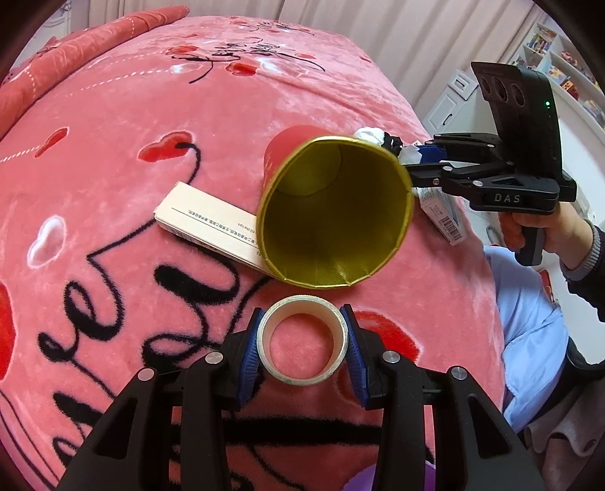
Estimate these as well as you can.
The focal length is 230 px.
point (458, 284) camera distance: 164 millimetres.
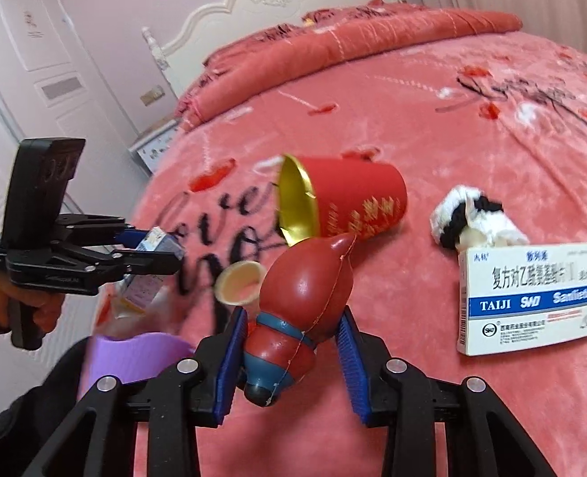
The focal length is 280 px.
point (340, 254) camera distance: 117 millimetres.
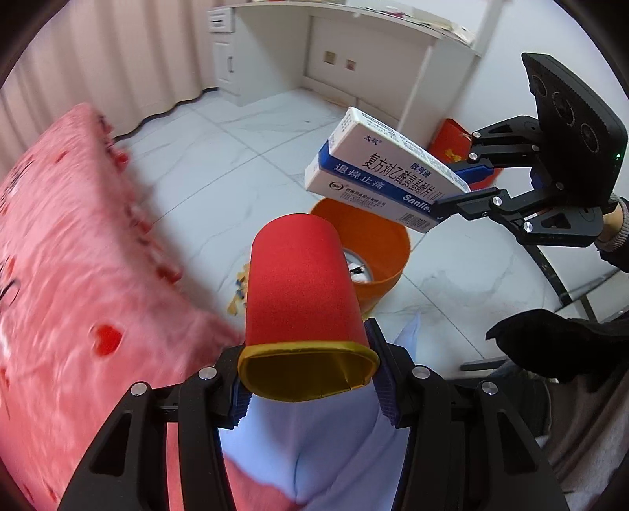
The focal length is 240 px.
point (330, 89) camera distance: 1295 millimetres.
